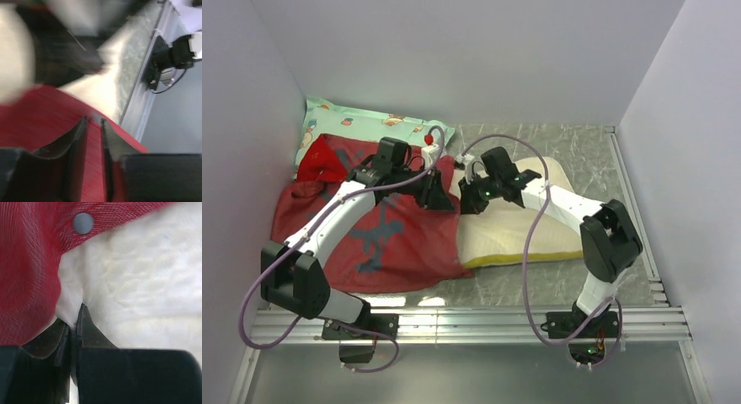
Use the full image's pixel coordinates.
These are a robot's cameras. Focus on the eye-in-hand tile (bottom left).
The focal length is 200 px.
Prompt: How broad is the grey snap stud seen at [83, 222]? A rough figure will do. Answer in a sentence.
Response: Edge to edge, the grey snap stud seen at [83, 222] spans 0.01 meters.

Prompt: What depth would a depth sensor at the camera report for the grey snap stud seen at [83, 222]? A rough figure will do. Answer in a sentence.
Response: The grey snap stud seen at [83, 222] has a depth from the camera of 0.11 meters.

